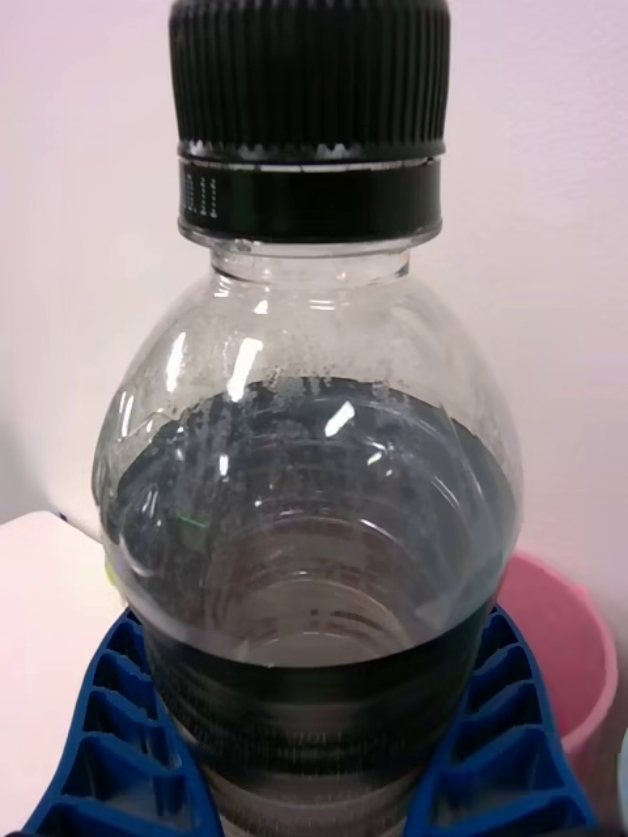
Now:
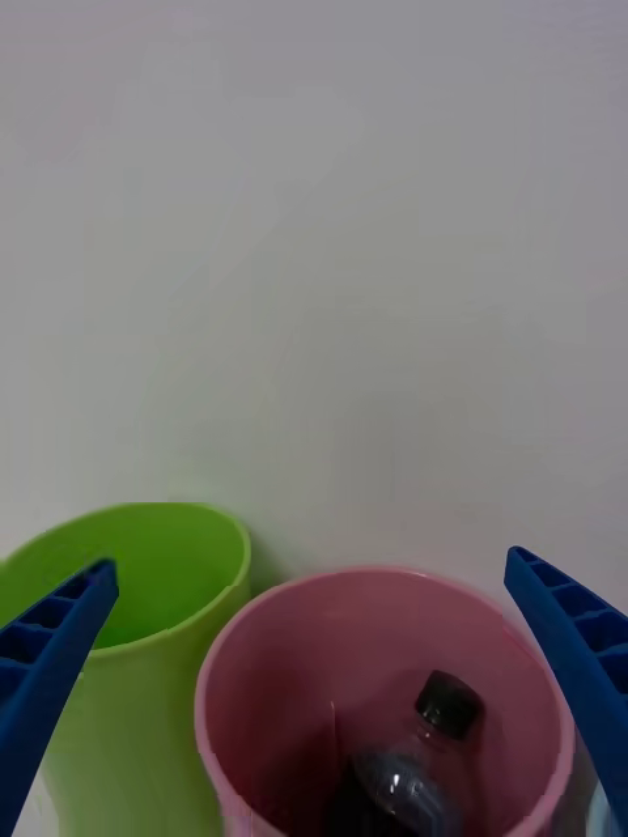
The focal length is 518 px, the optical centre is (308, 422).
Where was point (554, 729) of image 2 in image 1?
[602, 674]
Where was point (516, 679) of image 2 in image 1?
[570, 636]
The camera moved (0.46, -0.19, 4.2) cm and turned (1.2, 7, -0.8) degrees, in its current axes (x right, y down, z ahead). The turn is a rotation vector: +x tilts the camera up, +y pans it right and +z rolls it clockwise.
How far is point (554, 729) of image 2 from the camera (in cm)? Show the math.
Match in image 1: (602, 674)
Lens distortion: small
With the camera's turn undone = (602, 674) rotated by (-1.2, -7, 0.8) degrees = (522, 676)
Shift in y = 676 − 729 = -53 px
Pixels from centre = 676 − 422 = 254 px
Depth = (focal length × move down − pixels from centre × move ahead) ÷ shift = (518 × (-0.19) − 254 × 4.2) ÷ (-53) = (-98.42 − 1066.8) ÷ (-53) = -1165.22 ÷ (-53) = 22.0 cm
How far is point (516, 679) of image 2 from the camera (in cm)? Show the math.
Match in image 1: (570, 636)
Lens distortion: small
With the camera's turn undone = (570, 636) rotated by (-1.2, -7, 0.8) degrees = (494, 640)
Shift in y = 640 − 679 = -39 px
Pixels from centre = 640 − 422 = 218 px
Depth = (focal length × move down − pixels from centre × move ahead) ÷ shift = (518 × (-0.19) − 218 × 4.2) ÷ (-39) = (-98.42 − 915.6) ÷ (-39) = -1014.02 ÷ (-39) = 26.0 cm
